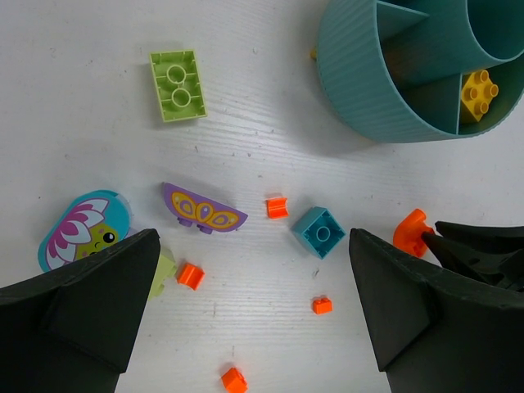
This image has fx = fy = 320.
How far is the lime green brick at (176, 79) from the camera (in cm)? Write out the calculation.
Real size ≈ 4.6 cm
Edges: (171, 52), (185, 119)
Size in pixels = √((185 − 171)² + (119 − 52)²) = 68 px
Depth = focal length × real size ÷ size in pixels = 320 × 4.6 ÷ 68 = 21.6 cm
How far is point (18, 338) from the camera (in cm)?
6.7
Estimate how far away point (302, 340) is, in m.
0.300
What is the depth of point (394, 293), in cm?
9.9
